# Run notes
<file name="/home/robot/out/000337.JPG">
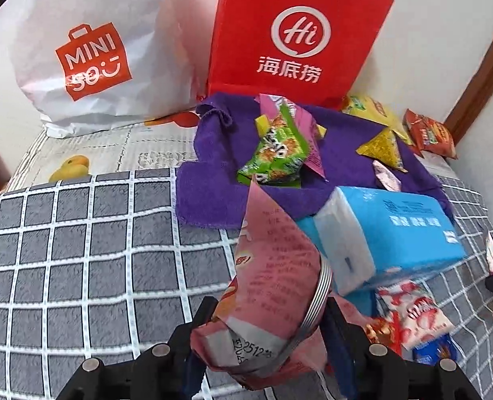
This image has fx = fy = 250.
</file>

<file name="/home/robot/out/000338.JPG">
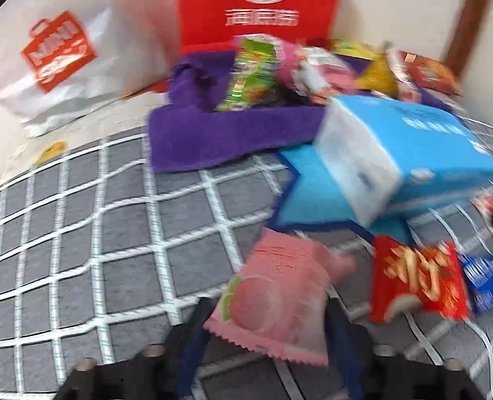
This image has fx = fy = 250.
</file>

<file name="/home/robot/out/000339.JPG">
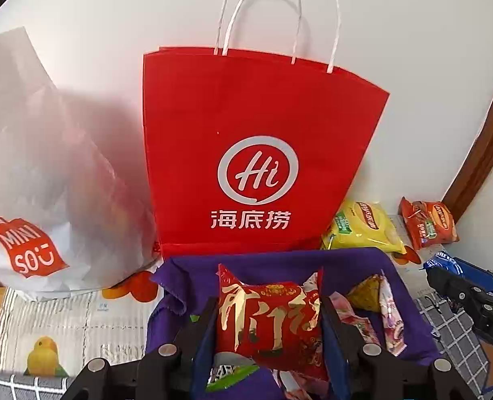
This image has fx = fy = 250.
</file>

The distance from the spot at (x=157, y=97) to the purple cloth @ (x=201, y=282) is 22.6 centimetres.
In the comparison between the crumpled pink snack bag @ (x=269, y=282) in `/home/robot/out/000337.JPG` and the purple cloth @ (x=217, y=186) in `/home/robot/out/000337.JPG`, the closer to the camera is the crumpled pink snack bag.
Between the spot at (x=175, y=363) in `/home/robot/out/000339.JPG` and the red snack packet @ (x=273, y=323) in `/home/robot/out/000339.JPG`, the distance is 4.2 centimetres.
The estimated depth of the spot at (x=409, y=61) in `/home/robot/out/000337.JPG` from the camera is 41.8 centimetres.
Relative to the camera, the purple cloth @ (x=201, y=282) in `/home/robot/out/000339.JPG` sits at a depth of 30.3 centimetres.
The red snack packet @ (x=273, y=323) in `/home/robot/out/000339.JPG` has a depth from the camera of 8.8 centimetres.
